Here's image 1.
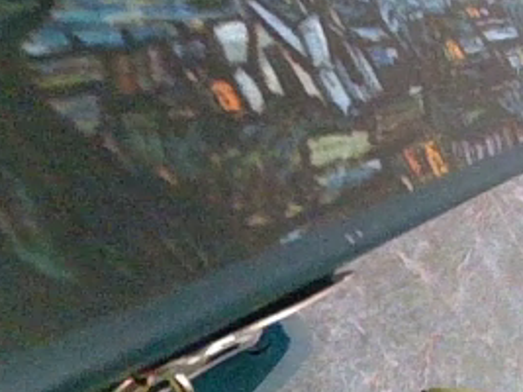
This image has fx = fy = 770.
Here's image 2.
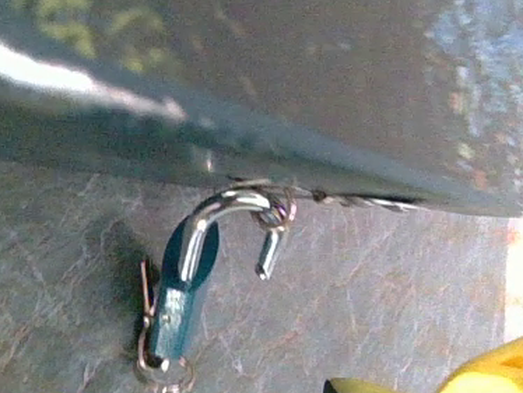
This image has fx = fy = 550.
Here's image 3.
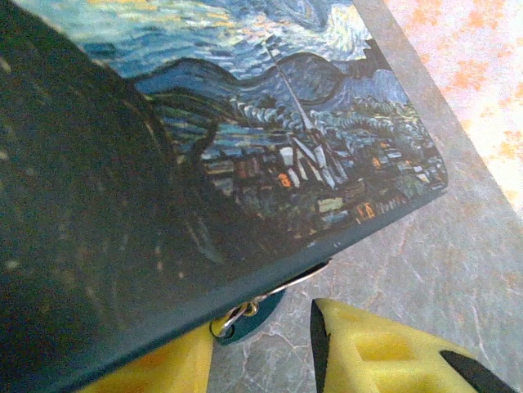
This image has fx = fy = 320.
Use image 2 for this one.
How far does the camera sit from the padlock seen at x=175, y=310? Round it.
12 cm.
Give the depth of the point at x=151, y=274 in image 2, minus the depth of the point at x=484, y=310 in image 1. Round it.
-6 cm.
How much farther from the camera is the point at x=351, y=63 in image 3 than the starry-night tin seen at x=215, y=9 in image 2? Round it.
6 cm.
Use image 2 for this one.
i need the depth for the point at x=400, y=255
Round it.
30 cm.
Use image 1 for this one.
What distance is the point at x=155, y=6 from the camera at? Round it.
6 cm.
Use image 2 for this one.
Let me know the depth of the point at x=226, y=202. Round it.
10 cm.
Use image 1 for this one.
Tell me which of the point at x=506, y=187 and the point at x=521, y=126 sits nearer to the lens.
The point at x=521, y=126.
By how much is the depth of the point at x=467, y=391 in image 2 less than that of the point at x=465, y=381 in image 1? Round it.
4 cm.
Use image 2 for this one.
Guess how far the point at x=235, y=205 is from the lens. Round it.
11 cm.
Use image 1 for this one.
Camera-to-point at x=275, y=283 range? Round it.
6 cm.
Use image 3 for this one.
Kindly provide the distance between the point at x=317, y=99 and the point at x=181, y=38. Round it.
4 cm.
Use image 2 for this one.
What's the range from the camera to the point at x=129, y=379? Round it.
13 cm.
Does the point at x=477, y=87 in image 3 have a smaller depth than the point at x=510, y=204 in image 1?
Nope.
